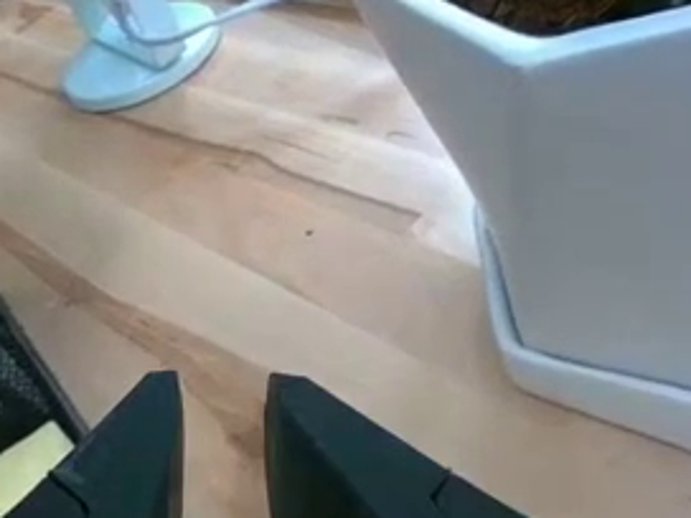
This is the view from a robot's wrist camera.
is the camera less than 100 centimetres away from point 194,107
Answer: yes
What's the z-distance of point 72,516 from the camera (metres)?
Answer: That's 0.064 metres.
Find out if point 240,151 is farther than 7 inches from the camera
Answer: yes
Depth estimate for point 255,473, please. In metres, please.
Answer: It's roughly 0.272 metres from the lens.
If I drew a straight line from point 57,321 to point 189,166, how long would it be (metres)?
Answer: It's about 0.107 metres.
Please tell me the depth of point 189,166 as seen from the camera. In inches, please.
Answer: That's 16.2 inches.
